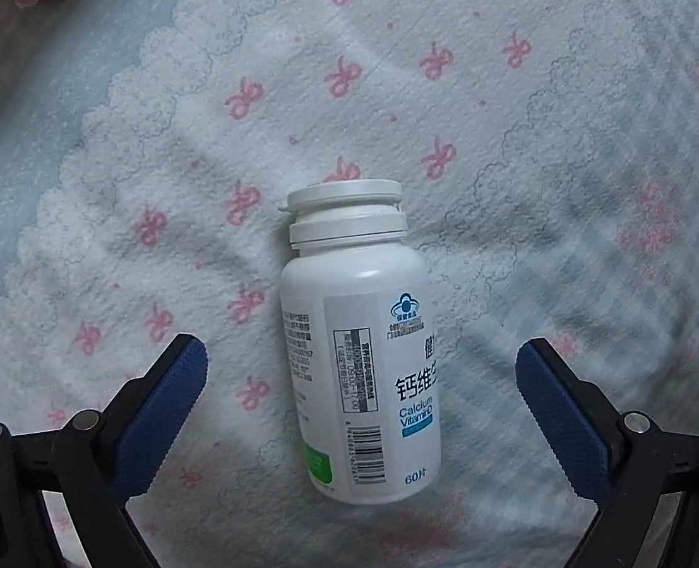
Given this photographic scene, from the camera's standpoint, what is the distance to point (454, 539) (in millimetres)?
167

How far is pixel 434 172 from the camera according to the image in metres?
0.14

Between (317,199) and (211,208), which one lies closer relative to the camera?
(317,199)

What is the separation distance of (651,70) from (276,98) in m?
0.19

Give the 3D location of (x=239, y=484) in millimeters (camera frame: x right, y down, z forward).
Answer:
(-50, 94, 157)

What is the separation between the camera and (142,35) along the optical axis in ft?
0.39

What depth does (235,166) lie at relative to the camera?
0.437 feet

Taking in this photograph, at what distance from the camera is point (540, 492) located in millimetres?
171

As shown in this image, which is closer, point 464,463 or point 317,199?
point 317,199

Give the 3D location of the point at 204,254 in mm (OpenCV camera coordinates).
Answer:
(-55, -10, 139)

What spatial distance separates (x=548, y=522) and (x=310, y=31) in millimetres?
275

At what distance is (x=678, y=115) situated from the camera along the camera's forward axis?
13.6cm

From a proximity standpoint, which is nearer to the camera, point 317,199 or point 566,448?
point 566,448

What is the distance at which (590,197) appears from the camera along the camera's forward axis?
14.6 centimetres

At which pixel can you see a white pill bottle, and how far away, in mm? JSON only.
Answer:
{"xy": [359, 344], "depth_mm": 107}

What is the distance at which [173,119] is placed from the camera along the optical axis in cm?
12.7

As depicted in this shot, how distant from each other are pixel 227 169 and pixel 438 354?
109 millimetres

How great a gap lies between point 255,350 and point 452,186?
0.10 metres
